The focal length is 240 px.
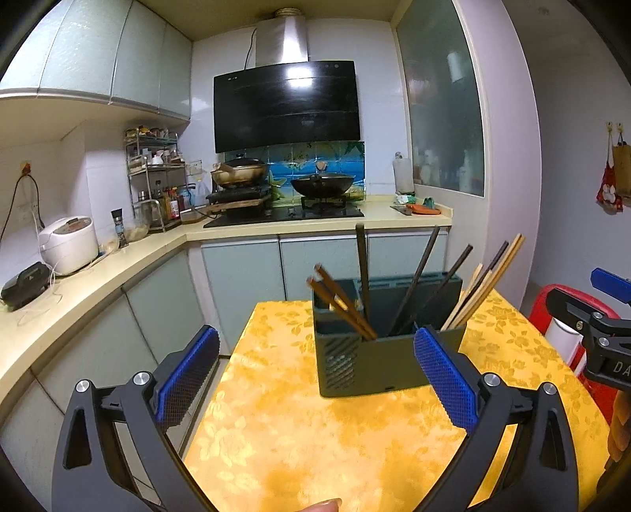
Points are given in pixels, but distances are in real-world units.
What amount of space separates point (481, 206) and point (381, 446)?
822mm

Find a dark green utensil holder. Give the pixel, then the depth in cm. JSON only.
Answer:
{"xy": [370, 362], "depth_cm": 29.4}

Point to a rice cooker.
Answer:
(68, 244)

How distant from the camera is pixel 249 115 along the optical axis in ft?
3.848

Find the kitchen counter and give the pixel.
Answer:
[98,275]

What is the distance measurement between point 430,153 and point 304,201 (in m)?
0.728

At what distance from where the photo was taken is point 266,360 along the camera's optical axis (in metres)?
0.410

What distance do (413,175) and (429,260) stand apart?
0.645m

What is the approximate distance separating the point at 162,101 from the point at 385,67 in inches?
54.29

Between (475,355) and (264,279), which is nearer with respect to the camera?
(475,355)

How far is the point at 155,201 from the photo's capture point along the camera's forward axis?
100.5cm

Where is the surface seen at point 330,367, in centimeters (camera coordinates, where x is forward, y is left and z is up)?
(29.8, -2.1, -13.9)

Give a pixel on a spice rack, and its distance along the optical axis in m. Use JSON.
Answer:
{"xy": [156, 172], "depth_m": 1.093}

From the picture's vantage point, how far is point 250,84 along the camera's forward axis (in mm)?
1099

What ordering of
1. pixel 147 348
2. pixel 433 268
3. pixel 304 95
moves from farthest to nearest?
pixel 304 95 → pixel 433 268 → pixel 147 348

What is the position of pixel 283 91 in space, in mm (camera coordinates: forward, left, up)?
(1121, 176, 964)

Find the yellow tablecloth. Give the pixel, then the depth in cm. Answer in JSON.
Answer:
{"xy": [315, 440], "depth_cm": 25.3}

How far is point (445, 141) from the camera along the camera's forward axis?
90.9 cm

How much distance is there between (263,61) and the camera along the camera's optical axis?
1.066 meters

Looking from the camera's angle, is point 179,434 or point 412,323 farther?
point 179,434

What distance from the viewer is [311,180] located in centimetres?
103.9

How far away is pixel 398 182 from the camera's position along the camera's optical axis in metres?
1.350
